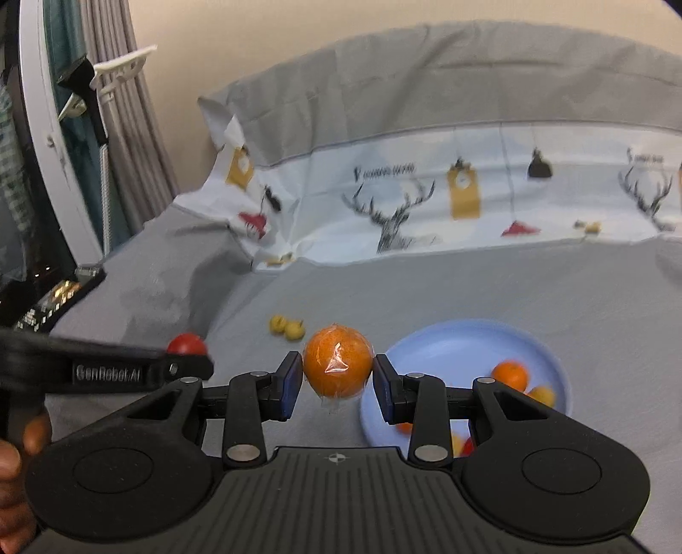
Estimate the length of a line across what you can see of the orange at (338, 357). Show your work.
Physical size ~ 3.2 cm
Opposite edges: (326, 396), (348, 327)
Apparent size = sqrt((348 - 326)**2 + (396 - 327)**2) = 72 px
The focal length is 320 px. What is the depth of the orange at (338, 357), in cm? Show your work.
Distance = focal length * physical size / apparent size = 320 * 3.2 / 72 = 14.2 cm
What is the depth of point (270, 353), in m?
0.411
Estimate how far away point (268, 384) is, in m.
0.100
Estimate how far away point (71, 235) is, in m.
0.843
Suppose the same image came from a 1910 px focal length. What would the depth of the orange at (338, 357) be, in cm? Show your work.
Distance = focal length * physical size / apparent size = 1910 * 3.2 / 72 = 84.9 cm
